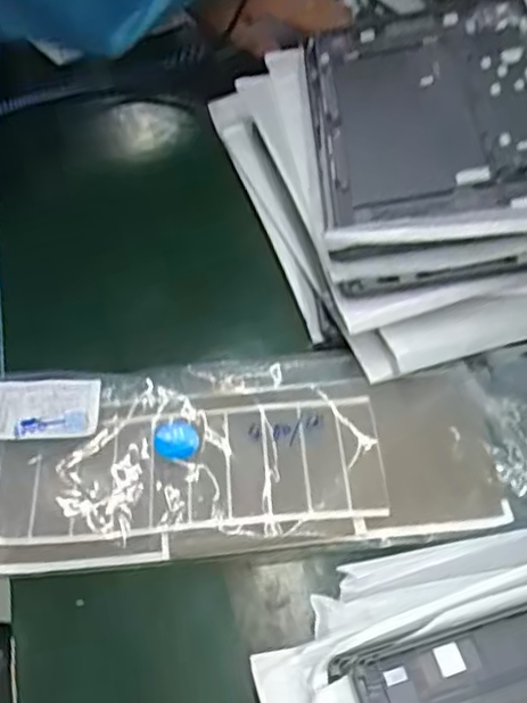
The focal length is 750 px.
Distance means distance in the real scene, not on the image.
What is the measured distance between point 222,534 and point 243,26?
0.46 metres

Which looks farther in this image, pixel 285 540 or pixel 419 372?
pixel 419 372

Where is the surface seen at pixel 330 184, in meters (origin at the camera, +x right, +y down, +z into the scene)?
(0.045, -0.111, 0.505)

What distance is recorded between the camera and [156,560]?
1.300 feet

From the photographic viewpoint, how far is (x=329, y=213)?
0.49 meters

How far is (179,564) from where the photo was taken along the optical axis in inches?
15.49

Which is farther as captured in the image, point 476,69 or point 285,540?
point 476,69

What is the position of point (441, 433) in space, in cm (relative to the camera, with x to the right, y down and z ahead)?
(10.1, 4.7, 41.8)

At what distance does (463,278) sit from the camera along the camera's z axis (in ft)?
1.47

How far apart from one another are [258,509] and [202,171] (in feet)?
1.10

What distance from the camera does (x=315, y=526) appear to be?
0.40m

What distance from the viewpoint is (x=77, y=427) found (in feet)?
1.39

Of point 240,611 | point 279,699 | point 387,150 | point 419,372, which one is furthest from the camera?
point 387,150

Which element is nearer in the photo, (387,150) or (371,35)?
(387,150)

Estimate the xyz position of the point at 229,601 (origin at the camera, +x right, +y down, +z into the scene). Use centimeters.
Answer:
(-1.8, 12.9, 37.9)

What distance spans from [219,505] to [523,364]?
20.2cm

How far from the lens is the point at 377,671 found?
31.9cm

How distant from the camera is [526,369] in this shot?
44.8 cm

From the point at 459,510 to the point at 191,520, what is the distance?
147 millimetres

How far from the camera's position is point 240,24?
2.144 ft

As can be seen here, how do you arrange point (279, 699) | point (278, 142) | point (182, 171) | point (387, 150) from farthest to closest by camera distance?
point (182, 171) → point (278, 142) → point (387, 150) → point (279, 699)

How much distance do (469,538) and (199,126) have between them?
0.45 m

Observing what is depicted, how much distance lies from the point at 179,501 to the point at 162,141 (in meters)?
0.38
